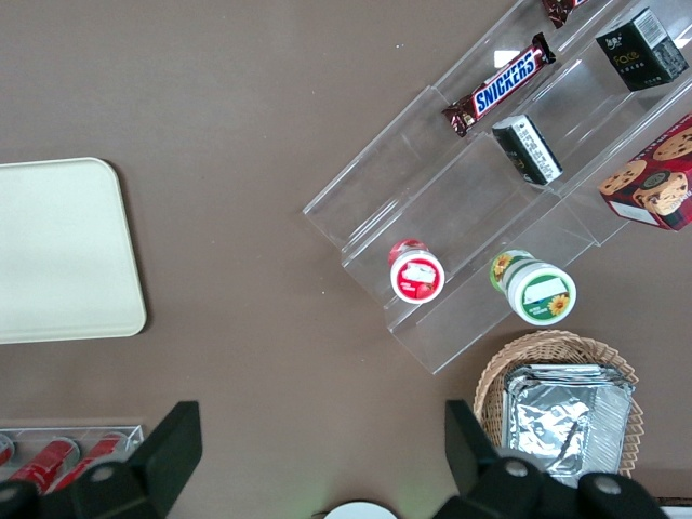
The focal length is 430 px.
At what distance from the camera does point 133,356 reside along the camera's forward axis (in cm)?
64.1

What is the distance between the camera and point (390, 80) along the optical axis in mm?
537

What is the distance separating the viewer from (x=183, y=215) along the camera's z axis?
1.926 feet

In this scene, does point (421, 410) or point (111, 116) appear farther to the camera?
point (421, 410)

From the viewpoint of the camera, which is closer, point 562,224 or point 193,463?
point 193,463

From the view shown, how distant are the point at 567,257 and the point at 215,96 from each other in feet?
1.525

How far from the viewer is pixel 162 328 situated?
628mm

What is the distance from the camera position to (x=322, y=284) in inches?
23.84

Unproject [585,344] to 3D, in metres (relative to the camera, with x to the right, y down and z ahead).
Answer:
(0.317, 0.120, 0.588)

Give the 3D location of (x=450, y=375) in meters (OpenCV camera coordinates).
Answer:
(0.145, 0.177, 0.637)

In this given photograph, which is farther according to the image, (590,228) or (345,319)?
(345,319)

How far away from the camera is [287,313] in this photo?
0.616 metres

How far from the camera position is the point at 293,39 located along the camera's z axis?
528mm

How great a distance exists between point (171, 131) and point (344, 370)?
40.7cm

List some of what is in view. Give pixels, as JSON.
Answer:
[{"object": "cream tray", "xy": [60, 249]}]

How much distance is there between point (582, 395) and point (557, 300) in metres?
0.296

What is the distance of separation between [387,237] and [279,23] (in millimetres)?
296

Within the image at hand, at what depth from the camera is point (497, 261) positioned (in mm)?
442
